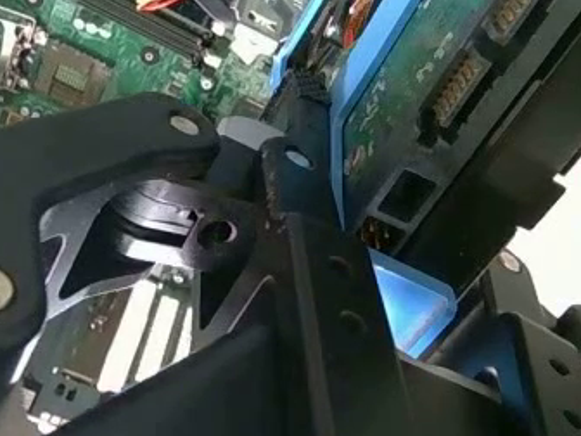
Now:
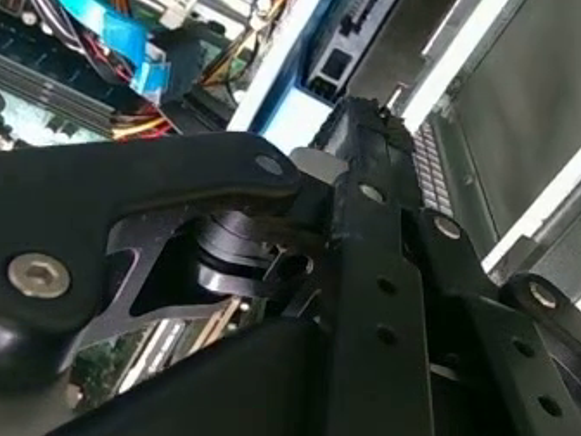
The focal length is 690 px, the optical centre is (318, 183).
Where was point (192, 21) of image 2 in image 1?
out of view
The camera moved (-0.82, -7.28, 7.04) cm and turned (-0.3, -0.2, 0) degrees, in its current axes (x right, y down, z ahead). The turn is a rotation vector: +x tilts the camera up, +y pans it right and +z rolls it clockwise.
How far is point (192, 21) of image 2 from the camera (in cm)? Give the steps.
In image 1: out of view, so can't triangulate
Estimated depth ≈ 32.2 cm
